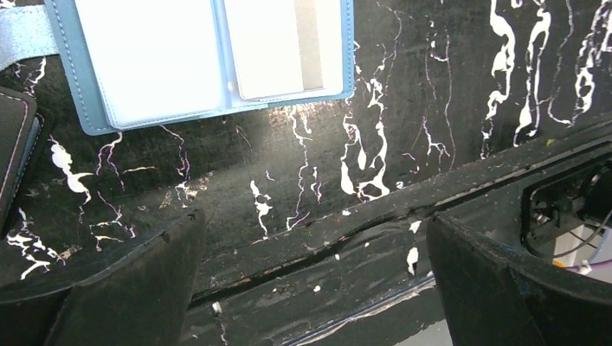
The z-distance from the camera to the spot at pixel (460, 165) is 30.9 centimetres.
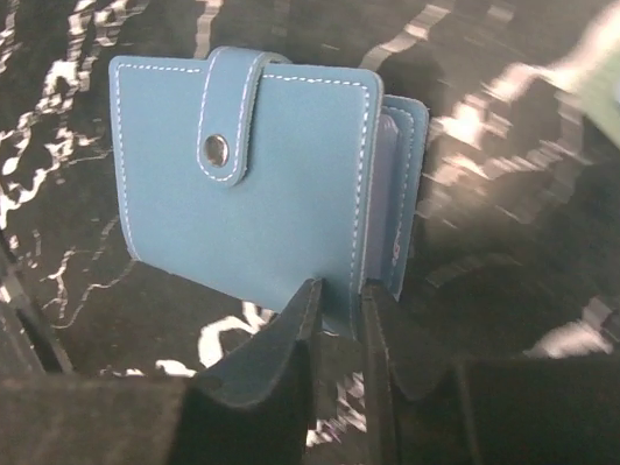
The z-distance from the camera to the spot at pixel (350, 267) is 14.1 centimetres.
